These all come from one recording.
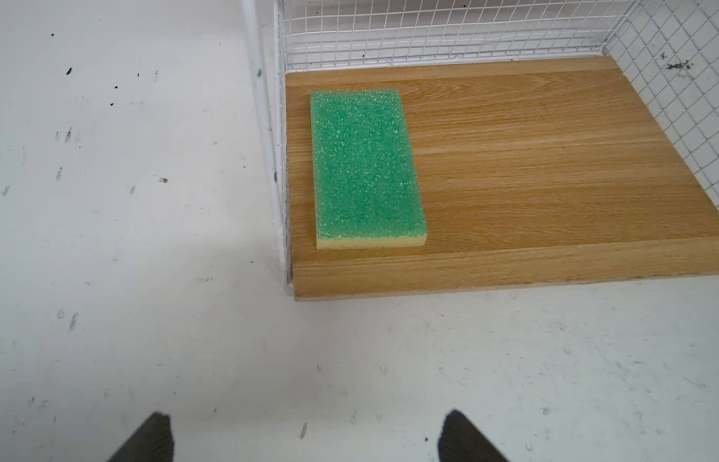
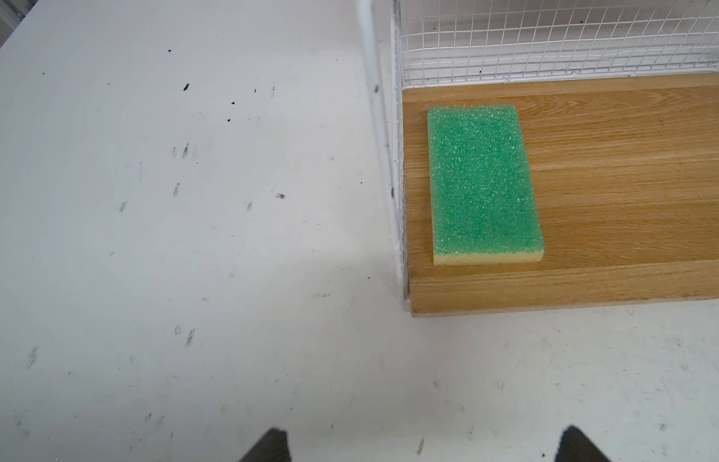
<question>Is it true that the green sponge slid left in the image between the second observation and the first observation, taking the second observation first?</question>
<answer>yes</answer>
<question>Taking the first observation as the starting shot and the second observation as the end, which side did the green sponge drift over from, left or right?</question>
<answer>left</answer>
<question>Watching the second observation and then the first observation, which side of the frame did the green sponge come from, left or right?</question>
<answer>right</answer>
